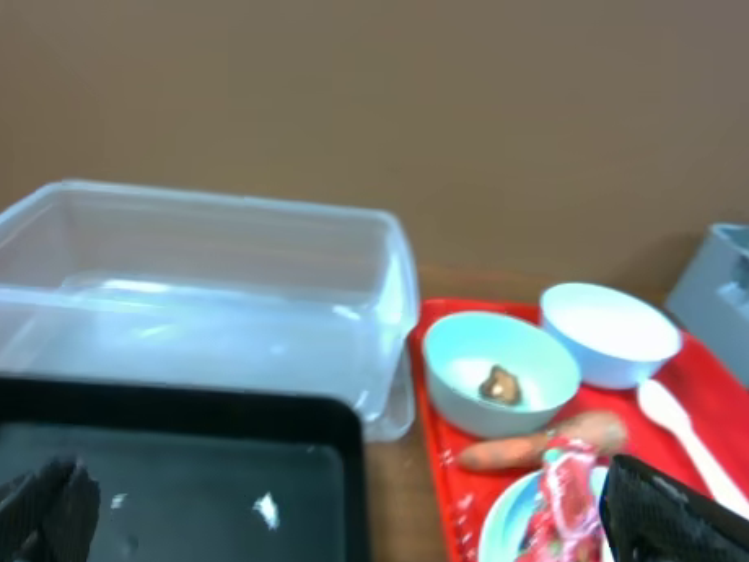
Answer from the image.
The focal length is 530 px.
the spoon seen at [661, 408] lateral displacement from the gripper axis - Right by 0.260 m
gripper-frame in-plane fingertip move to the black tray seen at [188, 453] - Left by 0.109 m, down by 0.181 m
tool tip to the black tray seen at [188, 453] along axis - 0.203 m
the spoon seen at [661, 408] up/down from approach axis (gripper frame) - Down by 0.204 m
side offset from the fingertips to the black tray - Left by 0.109 m
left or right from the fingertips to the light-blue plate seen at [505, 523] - Right
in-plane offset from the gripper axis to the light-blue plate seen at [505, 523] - Right by 0.095 m, down by 0.193 m
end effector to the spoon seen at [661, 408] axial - 0.281 m
